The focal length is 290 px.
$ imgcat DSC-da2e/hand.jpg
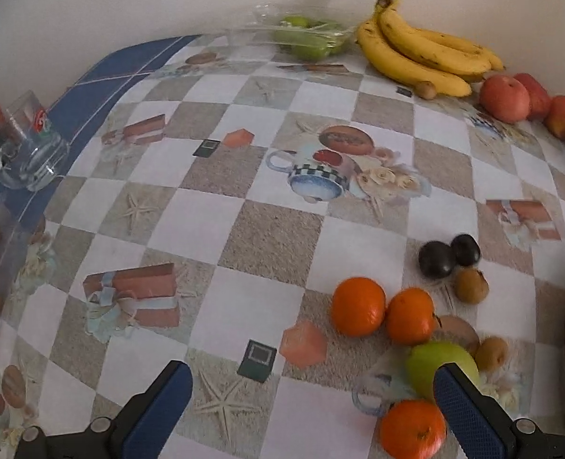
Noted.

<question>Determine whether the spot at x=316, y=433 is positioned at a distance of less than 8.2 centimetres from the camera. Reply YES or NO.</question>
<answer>NO</answer>
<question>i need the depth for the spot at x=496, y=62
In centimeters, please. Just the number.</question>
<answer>28.3</answer>
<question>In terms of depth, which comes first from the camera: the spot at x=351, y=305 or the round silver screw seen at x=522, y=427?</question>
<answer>round silver screw seen at x=522, y=427</answer>
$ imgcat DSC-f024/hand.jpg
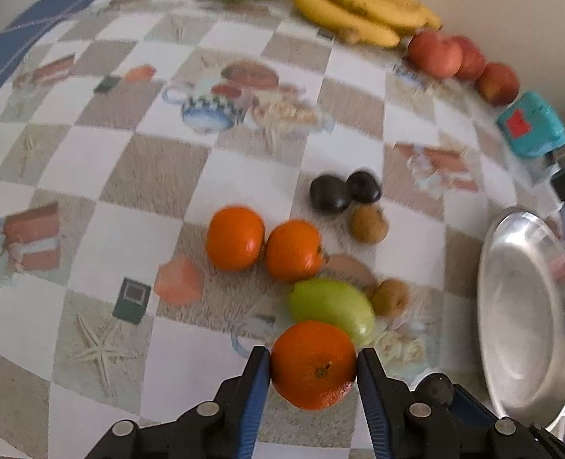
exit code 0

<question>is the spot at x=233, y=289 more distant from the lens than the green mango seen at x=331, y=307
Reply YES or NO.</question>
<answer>YES</answer>
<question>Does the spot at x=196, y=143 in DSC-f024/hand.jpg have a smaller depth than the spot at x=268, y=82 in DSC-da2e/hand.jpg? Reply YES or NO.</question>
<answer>YES</answer>
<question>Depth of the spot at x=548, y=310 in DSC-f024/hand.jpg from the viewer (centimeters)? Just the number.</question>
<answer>22.7</answer>
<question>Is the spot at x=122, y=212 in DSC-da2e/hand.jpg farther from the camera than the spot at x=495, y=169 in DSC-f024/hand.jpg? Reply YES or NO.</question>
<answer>NO</answer>
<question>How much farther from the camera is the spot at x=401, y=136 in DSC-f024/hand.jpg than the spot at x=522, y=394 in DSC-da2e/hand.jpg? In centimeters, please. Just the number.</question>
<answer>11.6</answer>
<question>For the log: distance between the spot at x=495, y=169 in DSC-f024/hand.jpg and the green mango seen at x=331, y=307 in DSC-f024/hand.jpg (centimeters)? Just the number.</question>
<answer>29.5</answer>
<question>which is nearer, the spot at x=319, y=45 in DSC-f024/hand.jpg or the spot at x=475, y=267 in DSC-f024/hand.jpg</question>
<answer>spot at x=475, y=267 in DSC-f024/hand.jpg</answer>
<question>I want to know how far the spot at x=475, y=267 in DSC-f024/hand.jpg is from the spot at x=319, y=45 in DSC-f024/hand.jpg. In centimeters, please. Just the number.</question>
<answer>28.2</answer>
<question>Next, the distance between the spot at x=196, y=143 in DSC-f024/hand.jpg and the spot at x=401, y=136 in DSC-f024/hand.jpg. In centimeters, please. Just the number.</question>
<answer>18.3</answer>
